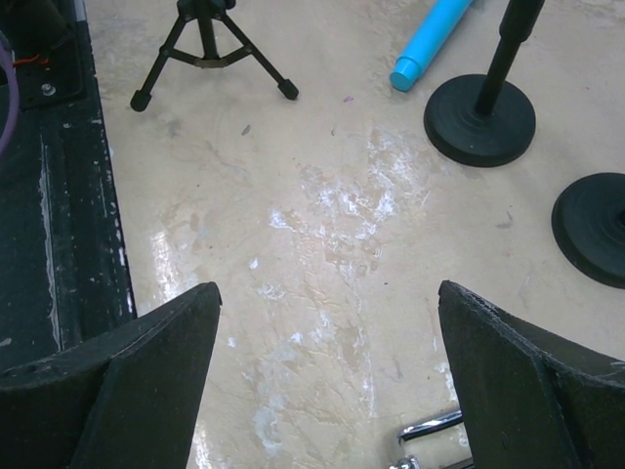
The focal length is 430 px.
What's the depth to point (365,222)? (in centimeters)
38.9 centimeters

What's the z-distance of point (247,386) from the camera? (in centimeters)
33.5 centimeters

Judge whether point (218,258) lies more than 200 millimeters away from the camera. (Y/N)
Y

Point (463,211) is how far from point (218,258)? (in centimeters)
22.8 centimeters

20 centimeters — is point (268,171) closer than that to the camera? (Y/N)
N

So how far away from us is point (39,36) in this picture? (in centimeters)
47.7 centimeters

